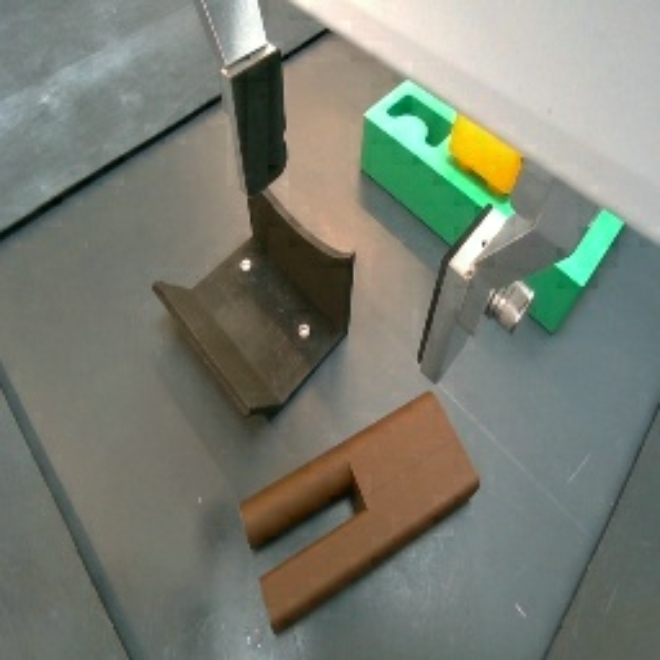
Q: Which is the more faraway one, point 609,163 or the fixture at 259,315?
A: The fixture at 259,315.
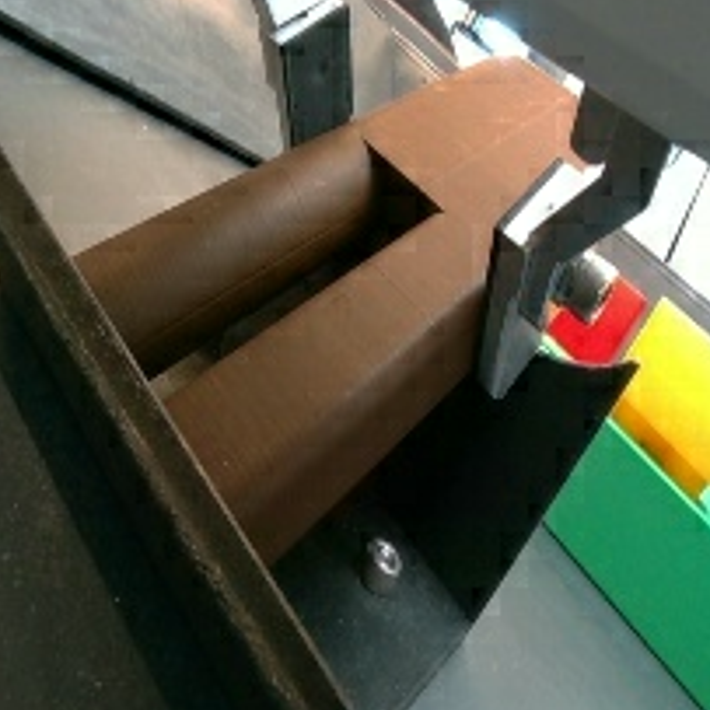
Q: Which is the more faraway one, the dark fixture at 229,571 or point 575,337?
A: Point 575,337.
